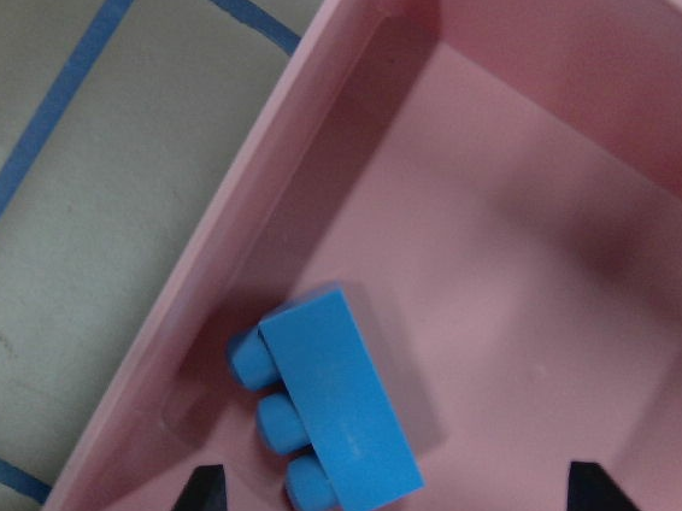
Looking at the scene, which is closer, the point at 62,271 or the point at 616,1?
the point at 616,1

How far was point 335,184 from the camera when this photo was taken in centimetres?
26.2

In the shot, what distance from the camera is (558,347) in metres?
0.28

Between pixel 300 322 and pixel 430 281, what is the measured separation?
2.80 inches

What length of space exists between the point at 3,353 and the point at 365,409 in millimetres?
169

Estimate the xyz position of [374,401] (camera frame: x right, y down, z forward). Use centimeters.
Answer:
(1.4, 6.3, 23.9)

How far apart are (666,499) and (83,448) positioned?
28.5 cm

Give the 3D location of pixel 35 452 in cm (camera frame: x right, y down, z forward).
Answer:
(-14.4, 9.3, 26.4)

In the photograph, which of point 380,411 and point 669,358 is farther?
point 669,358

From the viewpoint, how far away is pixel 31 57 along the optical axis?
25.3 centimetres

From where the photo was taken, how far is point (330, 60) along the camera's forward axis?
20.4 cm

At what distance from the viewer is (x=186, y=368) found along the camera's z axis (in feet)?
0.86

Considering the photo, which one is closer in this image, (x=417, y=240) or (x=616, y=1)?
(x=616, y=1)

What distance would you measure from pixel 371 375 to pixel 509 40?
0.497 feet

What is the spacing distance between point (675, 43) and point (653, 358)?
16.6cm

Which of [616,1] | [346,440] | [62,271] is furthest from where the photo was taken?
[62,271]

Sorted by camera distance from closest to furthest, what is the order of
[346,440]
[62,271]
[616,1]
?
[616,1]
[346,440]
[62,271]

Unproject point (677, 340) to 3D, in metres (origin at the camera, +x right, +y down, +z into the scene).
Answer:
(0.172, 0.043, 0.280)

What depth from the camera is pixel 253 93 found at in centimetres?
26.1

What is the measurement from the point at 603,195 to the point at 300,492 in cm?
20.1

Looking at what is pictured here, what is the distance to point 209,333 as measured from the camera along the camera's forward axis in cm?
26.2

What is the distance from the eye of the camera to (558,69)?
23.2 cm

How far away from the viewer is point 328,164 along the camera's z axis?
261 mm
